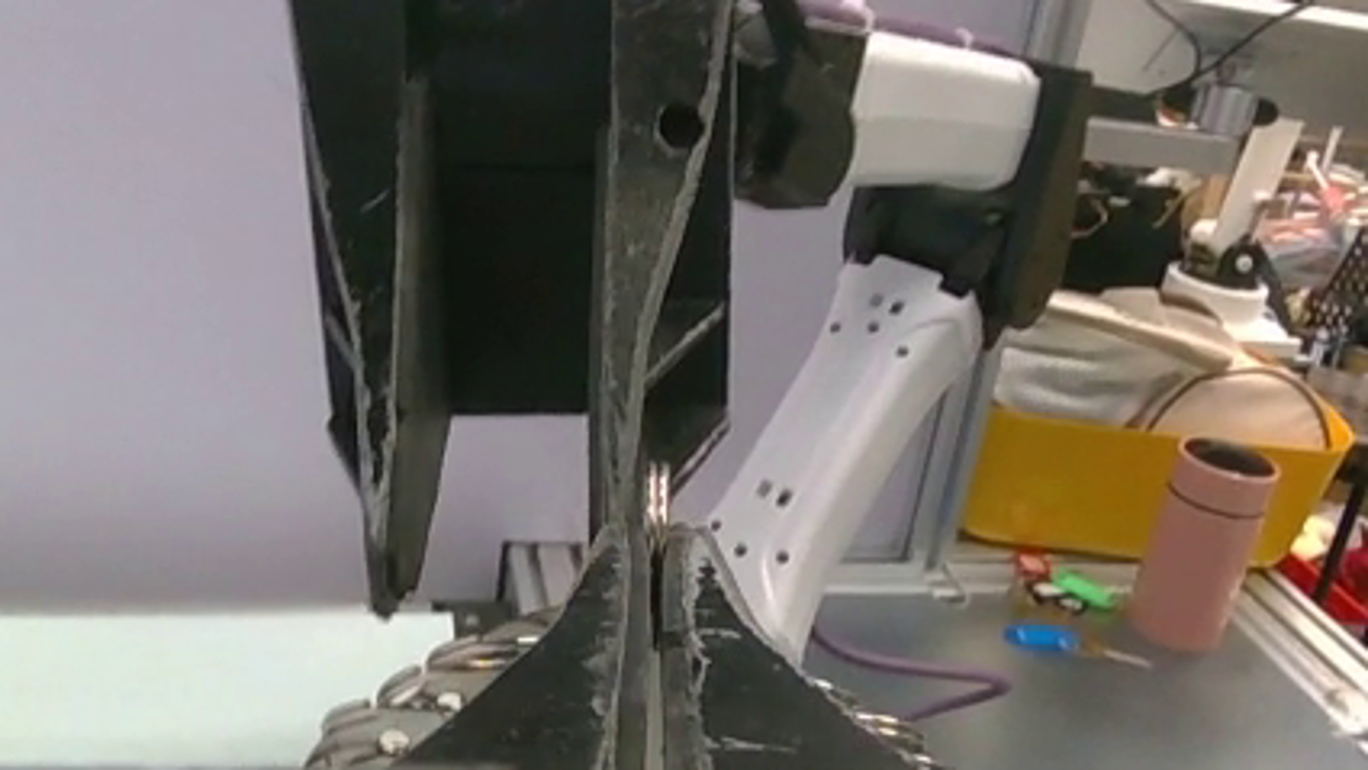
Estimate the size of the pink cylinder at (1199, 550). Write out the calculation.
Physical size: about 14.2 cm
Endpoints: (1168, 645), (1234, 446)
Size in pixels = sqrt((1234 - 1168)^2 + (645 - 446)^2) = 210 px
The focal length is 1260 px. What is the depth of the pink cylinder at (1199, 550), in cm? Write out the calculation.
Depth = focal length * physical size / size in pixels = 1260 * 14.2 / 210 = 85.2 cm
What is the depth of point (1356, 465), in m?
1.734
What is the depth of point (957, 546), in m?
0.946
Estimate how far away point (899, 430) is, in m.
0.555
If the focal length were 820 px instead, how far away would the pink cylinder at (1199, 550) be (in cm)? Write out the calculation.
Depth = focal length * physical size / size in pixels = 820 * 14.2 / 210 = 55.4 cm
